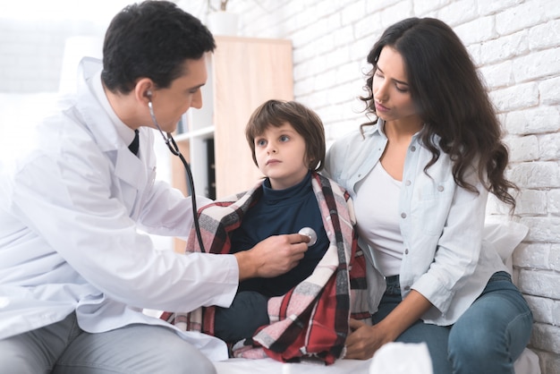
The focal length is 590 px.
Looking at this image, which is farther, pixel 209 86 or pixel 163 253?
pixel 209 86

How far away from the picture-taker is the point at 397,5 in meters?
2.07

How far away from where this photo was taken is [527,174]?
1.60 metres

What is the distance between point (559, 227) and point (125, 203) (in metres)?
1.10

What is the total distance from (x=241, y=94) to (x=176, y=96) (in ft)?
4.96

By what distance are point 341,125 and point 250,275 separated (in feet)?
3.98

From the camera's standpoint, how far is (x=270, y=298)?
4.62 feet

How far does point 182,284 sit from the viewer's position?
127 cm

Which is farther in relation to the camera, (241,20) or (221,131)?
(241,20)

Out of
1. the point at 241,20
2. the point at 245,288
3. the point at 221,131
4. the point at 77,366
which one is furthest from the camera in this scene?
the point at 241,20

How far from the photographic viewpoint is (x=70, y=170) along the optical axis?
1.23 m

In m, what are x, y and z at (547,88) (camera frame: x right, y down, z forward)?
(0.69, -0.26, 1.53)

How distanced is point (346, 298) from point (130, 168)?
58 cm

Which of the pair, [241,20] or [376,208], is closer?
[376,208]

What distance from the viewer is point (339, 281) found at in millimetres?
1365

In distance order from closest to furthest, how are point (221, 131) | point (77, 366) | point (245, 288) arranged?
point (77, 366) → point (245, 288) → point (221, 131)

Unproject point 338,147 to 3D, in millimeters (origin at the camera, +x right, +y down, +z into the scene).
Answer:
(168, -114, 1699)

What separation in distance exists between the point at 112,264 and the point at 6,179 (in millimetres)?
290

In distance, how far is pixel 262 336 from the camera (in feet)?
4.29

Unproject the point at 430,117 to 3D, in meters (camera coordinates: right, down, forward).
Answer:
(0.38, -0.17, 1.48)

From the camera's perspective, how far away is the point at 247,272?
4.46 ft

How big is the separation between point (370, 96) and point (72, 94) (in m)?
0.80

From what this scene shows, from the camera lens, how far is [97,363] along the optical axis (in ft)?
4.04
